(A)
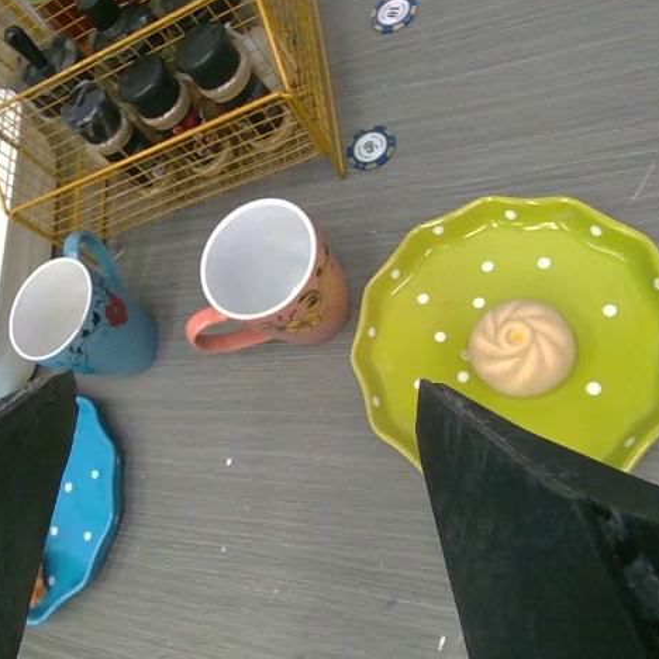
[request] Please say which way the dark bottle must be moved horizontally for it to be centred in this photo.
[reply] Right
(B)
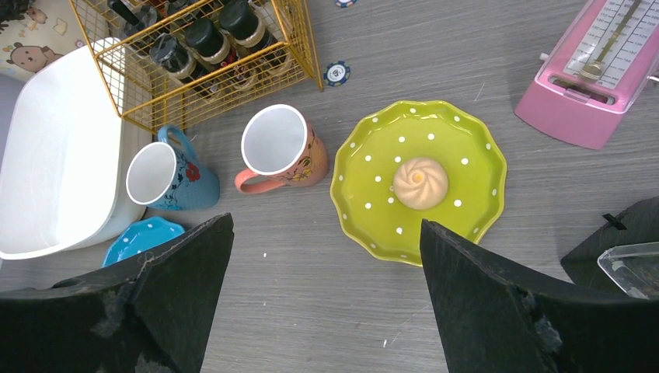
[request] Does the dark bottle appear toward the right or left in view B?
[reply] Left
